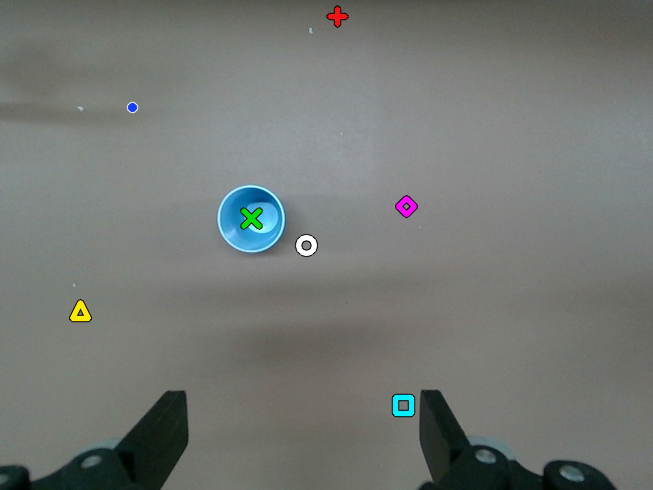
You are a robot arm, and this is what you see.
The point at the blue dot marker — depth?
53.4 cm
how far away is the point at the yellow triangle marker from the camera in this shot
57.0 cm
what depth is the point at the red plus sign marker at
53.3 cm
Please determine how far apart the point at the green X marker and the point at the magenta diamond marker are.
22.3 cm
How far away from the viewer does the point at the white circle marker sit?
57.6 cm
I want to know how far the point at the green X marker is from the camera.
55.5 cm
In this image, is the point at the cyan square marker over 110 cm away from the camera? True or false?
False
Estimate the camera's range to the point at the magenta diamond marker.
57.6 cm
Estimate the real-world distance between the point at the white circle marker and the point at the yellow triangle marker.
34.3 cm
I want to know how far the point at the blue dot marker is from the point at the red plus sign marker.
30.5 cm
